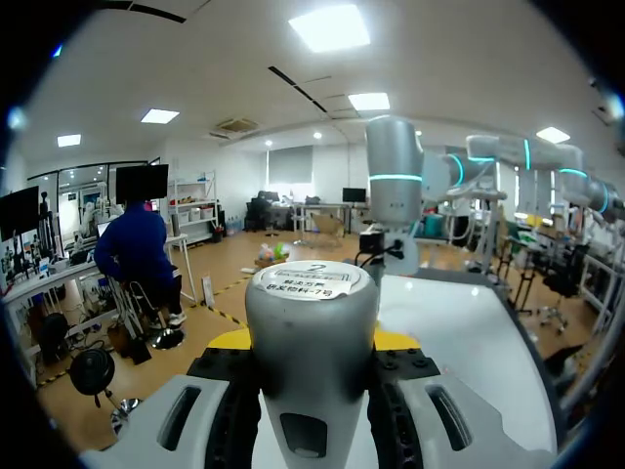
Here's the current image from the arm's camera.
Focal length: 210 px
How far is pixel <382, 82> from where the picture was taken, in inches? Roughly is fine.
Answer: 82 inches
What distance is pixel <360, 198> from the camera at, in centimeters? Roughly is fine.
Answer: 470 centimeters
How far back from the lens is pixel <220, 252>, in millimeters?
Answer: 3715 millimeters
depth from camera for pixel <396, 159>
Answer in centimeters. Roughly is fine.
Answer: 30 centimeters
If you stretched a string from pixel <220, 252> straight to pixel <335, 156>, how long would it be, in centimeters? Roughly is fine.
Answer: 367 centimeters
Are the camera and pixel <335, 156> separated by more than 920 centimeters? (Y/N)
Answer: N
